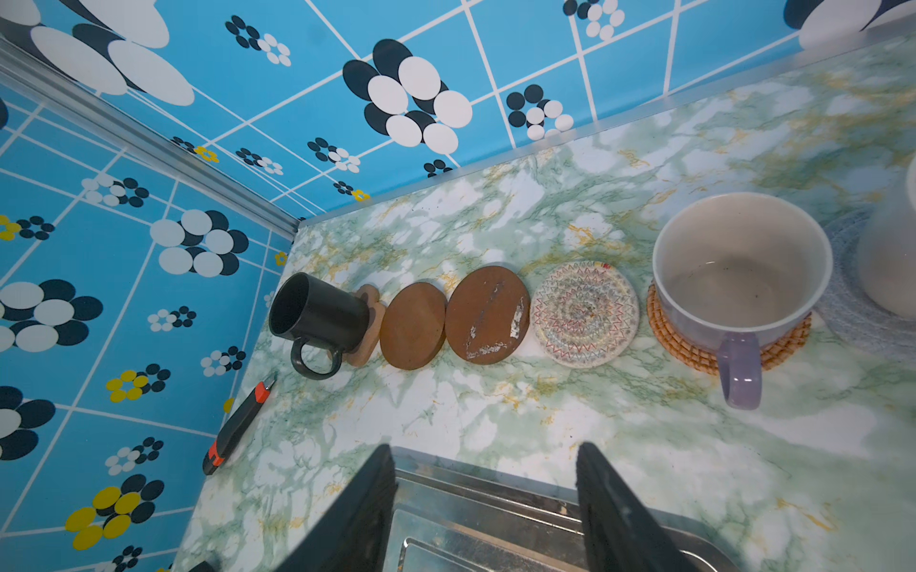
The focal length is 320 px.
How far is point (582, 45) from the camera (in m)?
0.36
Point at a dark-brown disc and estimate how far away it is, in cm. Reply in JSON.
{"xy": [491, 301], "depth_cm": 36.7}
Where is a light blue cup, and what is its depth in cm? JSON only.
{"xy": [742, 257], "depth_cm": 24.7}
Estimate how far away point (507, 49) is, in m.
0.38
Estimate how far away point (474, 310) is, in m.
0.37
